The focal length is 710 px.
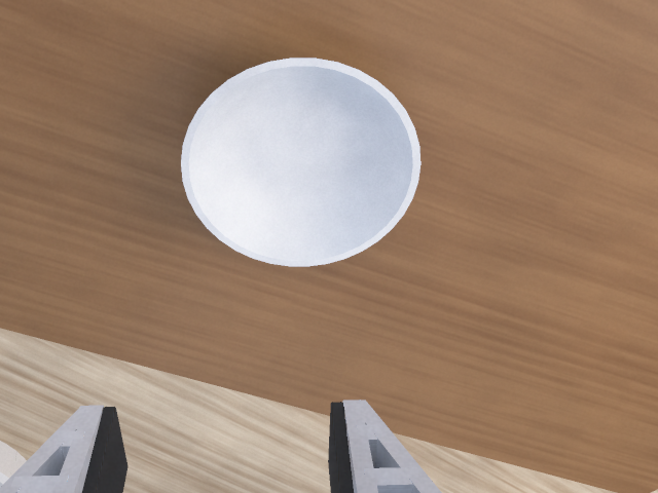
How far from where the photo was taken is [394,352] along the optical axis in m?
0.36

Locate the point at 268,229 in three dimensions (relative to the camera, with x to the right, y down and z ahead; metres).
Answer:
(-0.026, -0.007, 0.300)

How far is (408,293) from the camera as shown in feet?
1.12

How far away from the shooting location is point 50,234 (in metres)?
0.31

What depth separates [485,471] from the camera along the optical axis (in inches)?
16.84

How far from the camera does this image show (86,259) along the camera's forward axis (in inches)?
12.58

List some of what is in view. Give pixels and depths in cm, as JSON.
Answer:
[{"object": "bowl", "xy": [300, 161], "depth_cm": 29.1}]

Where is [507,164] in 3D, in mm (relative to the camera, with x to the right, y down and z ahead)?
(75, -34, 302)

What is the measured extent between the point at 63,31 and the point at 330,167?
11.6cm

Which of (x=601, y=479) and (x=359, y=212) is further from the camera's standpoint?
(x=601, y=479)

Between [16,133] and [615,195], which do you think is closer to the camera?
[16,133]

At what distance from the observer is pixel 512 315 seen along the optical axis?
13.91 inches

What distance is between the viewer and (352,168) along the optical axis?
29.4 centimetres

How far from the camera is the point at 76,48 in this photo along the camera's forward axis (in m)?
0.26

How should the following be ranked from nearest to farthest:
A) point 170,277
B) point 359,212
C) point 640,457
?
point 359,212 → point 170,277 → point 640,457

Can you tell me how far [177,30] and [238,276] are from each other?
0.12 metres

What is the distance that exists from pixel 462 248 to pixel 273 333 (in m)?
0.10

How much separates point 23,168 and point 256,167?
0.10m
